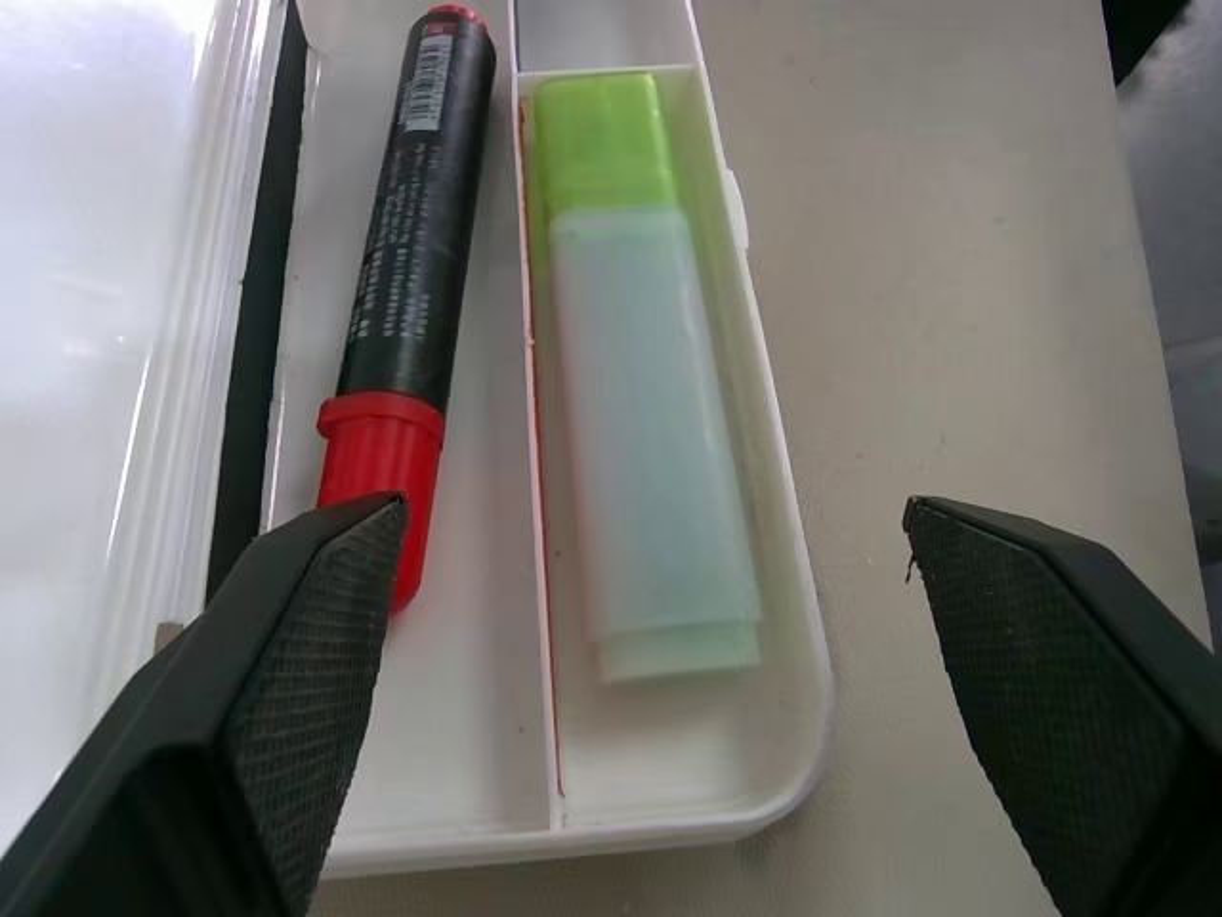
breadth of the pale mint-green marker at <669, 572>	2.5 centimetres
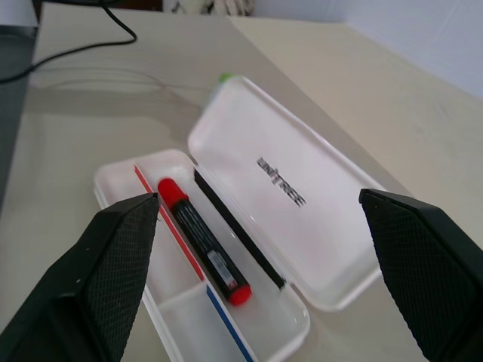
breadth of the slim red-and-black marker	1.8 centimetres
